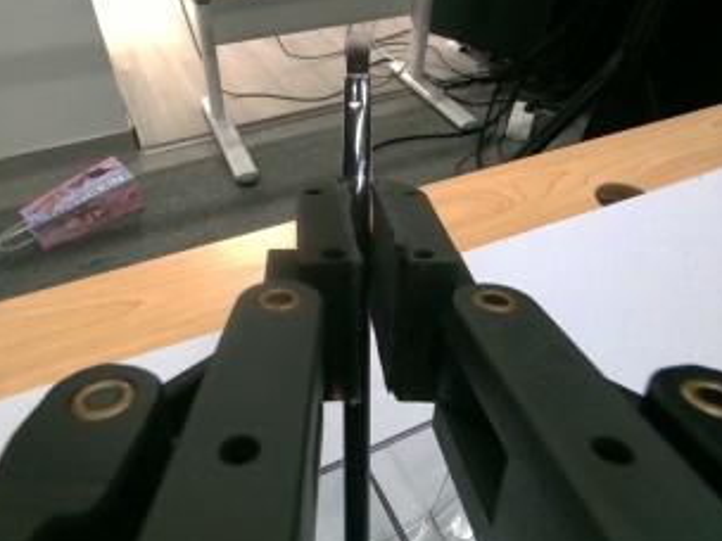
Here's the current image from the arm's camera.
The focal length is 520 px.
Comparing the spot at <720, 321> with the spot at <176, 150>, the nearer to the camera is the spot at <720, 321>.
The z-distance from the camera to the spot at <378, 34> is two hundred twenty-six centimetres.
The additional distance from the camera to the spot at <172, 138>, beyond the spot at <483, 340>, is one hundred fifty-nine centimetres.
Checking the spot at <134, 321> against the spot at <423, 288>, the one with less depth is the spot at <423, 288>.
